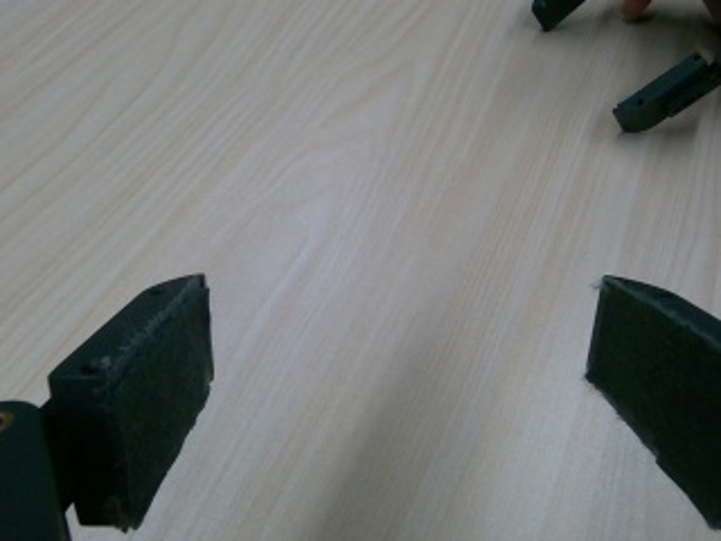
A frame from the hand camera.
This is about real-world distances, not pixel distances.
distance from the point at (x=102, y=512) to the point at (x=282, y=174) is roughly 18.2 cm
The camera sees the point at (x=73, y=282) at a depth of 19.9 cm.
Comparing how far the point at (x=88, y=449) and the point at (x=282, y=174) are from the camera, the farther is the point at (x=282, y=174).
